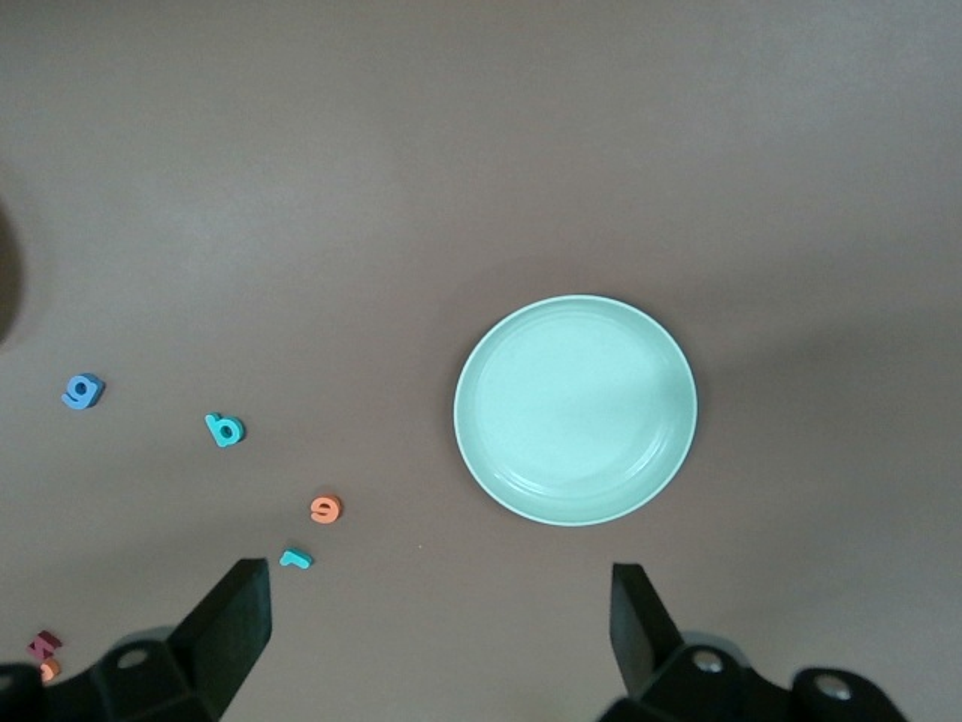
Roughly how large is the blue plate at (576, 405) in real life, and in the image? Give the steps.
Real size ≈ 19.8 cm
Edges: (468, 464), (683, 356)
Size in the image = sqrt((683 - 468)^2 + (464 - 356)^2) = 241 px
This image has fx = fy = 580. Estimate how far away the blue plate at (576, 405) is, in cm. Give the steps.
Depth = focal length * real size / size in the image = 580 * 19.8 / 241 = 47.7 cm
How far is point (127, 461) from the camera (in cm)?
52.6
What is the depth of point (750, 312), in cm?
47.7
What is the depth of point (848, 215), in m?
0.457
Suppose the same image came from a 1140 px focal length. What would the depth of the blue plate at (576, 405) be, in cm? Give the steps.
Depth = focal length * real size / size in the image = 1140 * 19.8 / 241 = 93.7 cm
